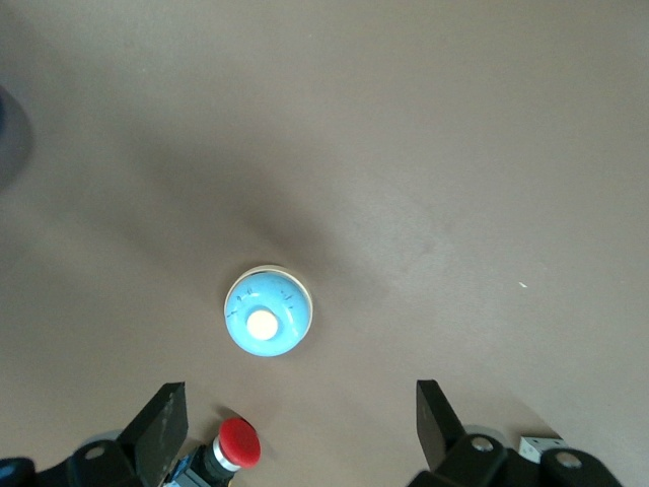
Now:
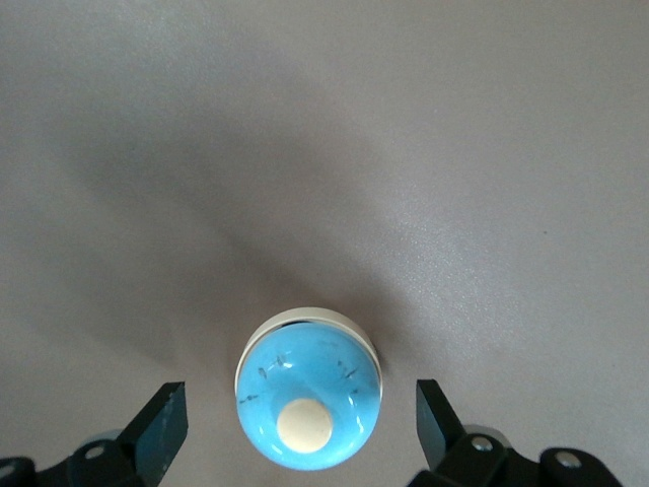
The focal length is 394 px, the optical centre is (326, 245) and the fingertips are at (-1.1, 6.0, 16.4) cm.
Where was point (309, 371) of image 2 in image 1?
[265, 297]
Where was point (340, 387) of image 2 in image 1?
[282, 304]
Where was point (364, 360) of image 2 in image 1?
[297, 292]
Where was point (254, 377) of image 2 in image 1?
[234, 301]
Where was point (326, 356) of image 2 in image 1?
[274, 289]
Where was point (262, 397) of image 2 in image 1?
[239, 311]
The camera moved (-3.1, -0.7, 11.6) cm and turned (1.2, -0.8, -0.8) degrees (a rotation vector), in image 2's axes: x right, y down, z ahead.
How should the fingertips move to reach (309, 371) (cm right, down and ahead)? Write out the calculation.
Same point in image 1: (265, 297)
Lens distortion: small
With the camera's turn undone = (265, 297) rotated by (-1.2, 0.8, 0.8) degrees = (270, 304)
Disparity in y = 304 − 371 = -67 px
Pixels from centre = 304 − 245 = 59 px
Depth = (focal length × move down − pixels from centre × move ahead) ÷ disparity = (394 × (-0.7) − 59 × 11.6) ÷ (-67) = (-275.8 − 684.4) ÷ (-67) = -960.2 ÷ (-67) = 14.3 cm
Right of the camera = (x − centre x) × depth ÷ focal length = (309 − 326) × 14.3 ÷ 394 = -0.6 cm
Down from the camera = (y − centre y) × depth ÷ focal length = (371 − 245) × 14.3 ÷ 394 = 4.6 cm
Offset = (right, down, depth) − fingertips = (-0.6, 4.6, 14.3) − (-1.1, 6.0, 16.4) = (0.5, -1.4, -2.1) cm
Is that point where the fingertips would close? maybe
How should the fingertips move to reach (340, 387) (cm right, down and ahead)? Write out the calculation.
Same point in image 1: (282, 304)
Lens distortion: small
With the camera's turn undone = (282, 304) rotated by (-1.2, 0.8, 0.8) degrees = (287, 312)
Disparity in y = 312 − 387 = -75 px
Pixels from centre = 312 − 245 = 67 px
Depth = (focal length × move down − pixels from centre × move ahead) ÷ disparity = (394 × (-0.7) − 67 × 11.6) ÷ (-75) = (-275.8 − 777.2) ÷ (-75) = -1053 ÷ (-75) = 14.0 cm
Right of the camera = (x − centre x) × depth ÷ focal length = (340 − 326) × 14.0 ÷ 394 = 0.5 cm
Down from the camera = (y − centre y) × depth ÷ focal length = (387 − 245) × 14.0 ÷ 394 = 5.0 cm
Offset = (right, down, depth) − fingertips = (0.5, 5.0, 14.0) − (-1.1, 6.0, 16.4) = (1.6, -1.0, -2.4) cm
Is that point where the fingertips would close? maybe
